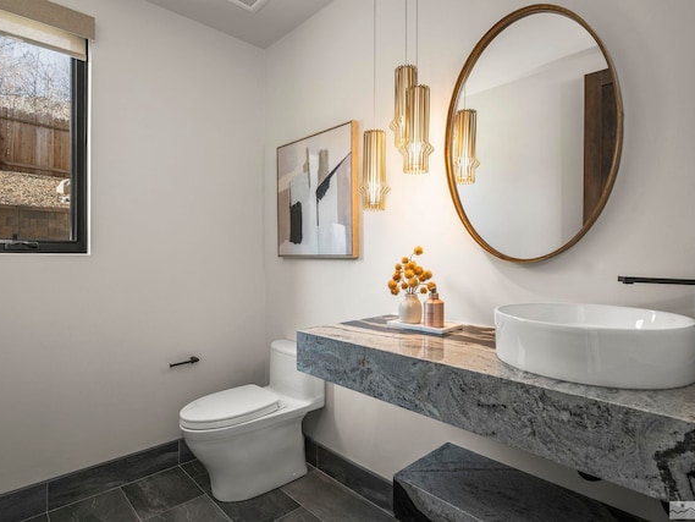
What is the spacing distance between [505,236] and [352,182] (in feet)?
2.77

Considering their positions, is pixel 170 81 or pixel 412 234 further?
pixel 170 81

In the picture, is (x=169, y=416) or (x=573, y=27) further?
(x=169, y=416)

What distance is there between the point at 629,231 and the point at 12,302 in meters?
2.46

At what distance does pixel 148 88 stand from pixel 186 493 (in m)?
2.10

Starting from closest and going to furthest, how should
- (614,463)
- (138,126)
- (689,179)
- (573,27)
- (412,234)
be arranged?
(614,463), (689,179), (573,27), (412,234), (138,126)

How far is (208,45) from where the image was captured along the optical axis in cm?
251

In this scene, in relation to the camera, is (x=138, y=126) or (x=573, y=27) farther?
(x=138, y=126)

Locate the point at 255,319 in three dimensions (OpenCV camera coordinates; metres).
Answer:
(-0.59, 0.38, 2.72)

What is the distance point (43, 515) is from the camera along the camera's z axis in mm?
1940

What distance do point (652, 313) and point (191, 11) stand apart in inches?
102

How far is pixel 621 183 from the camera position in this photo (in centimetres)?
128

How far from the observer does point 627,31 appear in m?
1.26

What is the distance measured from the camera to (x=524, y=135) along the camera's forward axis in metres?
1.48

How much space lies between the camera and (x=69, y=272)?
207 centimetres

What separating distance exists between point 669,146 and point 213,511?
2.25 meters

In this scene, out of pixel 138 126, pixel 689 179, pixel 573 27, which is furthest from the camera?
pixel 138 126

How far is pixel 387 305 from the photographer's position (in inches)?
76.7

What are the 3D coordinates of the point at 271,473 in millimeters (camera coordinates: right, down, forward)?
(-375, 1055, 2103)

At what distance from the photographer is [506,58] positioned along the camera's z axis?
1.52 m

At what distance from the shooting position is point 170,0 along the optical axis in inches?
88.9

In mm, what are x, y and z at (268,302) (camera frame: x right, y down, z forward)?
(-512, 269, 2738)

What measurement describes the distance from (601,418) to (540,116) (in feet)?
3.34
